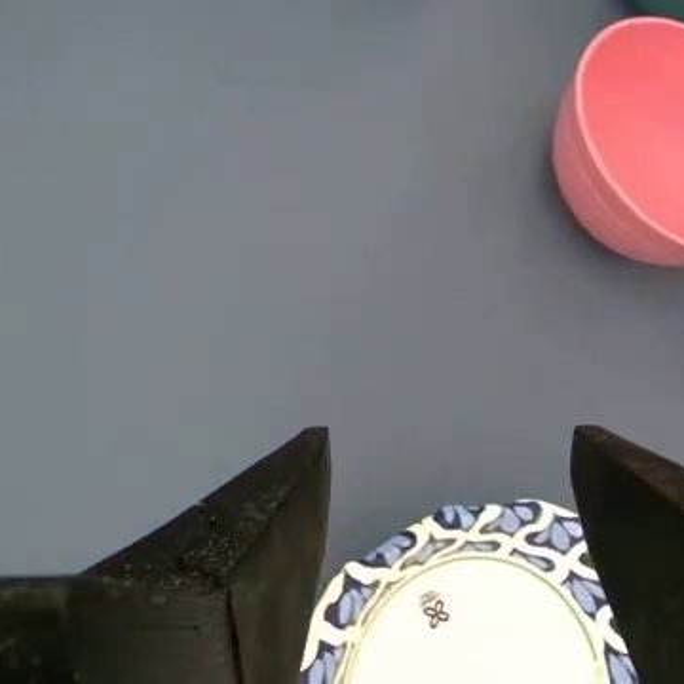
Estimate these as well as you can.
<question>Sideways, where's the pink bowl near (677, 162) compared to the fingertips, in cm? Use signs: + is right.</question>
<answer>+17.9</answer>
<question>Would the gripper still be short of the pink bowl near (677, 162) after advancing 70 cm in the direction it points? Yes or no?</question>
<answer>no</answer>
